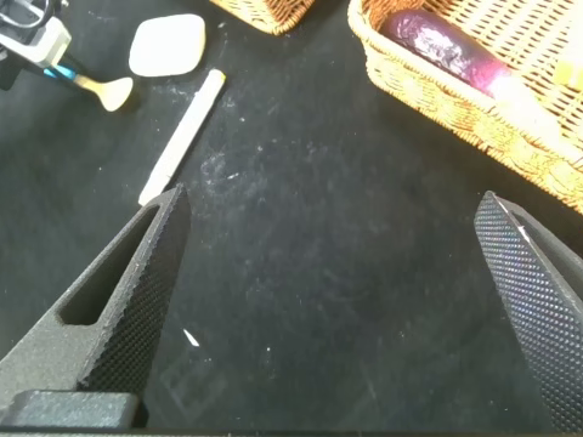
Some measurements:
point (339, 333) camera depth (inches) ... 11.7
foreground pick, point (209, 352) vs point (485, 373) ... point (485, 373)
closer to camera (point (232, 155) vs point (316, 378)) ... point (316, 378)
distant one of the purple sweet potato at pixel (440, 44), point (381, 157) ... point (381, 157)
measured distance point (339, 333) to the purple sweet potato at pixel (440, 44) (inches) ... 8.7
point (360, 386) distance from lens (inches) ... 11.1
